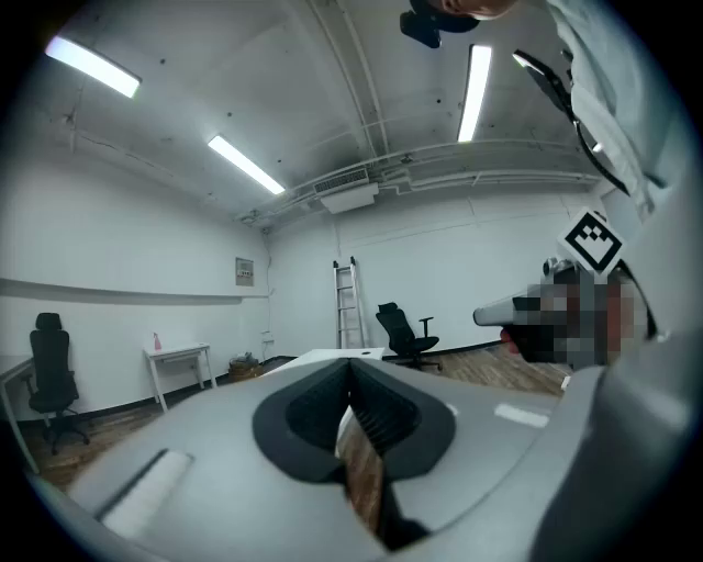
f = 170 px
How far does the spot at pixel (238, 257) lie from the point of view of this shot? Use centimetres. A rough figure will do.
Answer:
The depth of the spot at pixel (238, 257) is 259 centimetres.
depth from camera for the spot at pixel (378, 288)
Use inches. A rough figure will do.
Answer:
The spot at pixel (378, 288) lies at roughly 101 inches from the camera.
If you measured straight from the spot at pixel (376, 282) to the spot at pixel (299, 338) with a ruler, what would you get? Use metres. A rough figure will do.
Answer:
The real-world distance between the spot at pixel (376, 282) and the spot at pixel (299, 338) is approximately 1.71 metres.
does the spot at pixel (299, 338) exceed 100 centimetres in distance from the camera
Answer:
Yes
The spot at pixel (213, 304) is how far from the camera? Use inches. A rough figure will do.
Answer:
From where the picture was taken, the spot at pixel (213, 304) is about 82 inches away.
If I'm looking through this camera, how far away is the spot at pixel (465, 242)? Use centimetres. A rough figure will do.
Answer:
The spot at pixel (465, 242) has a depth from the camera of 221 centimetres.
